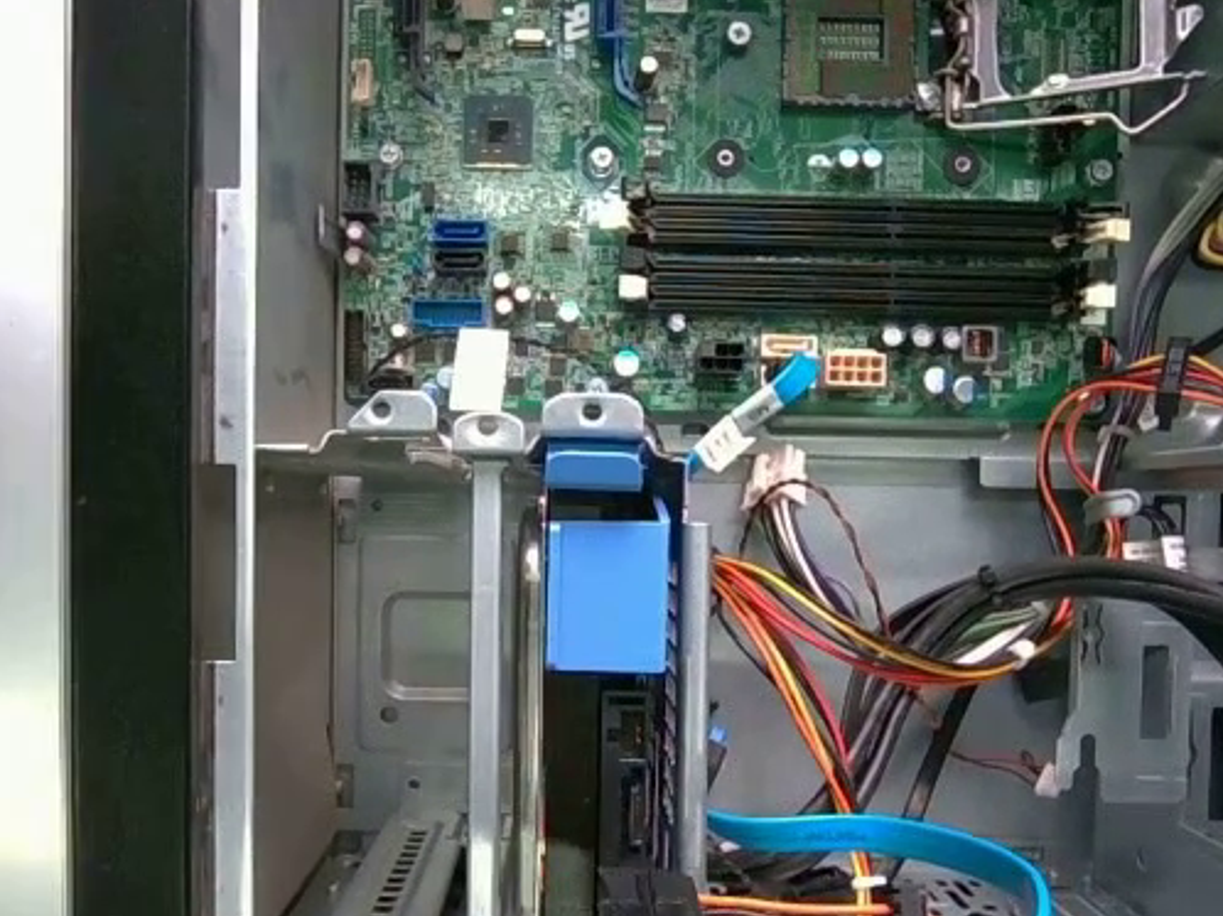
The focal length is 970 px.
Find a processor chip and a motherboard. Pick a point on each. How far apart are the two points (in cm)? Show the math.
Processor chip: pixel (850, 25), depth: about 30.2 cm
Motherboard: pixel (664, 155), depth: about 30.4 cm
Difference in the image plane: about 7.1 cm
Depth difference = 30.4 - 30.2 = 0.2 cm
Total distance = sqrt(difference in the image plane^2 + depth difference^2) = sqrt(7.1^2 + 0.2^2) = 7.1 cm
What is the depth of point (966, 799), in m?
0.325
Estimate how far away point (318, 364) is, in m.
0.288
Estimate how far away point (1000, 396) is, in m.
0.307
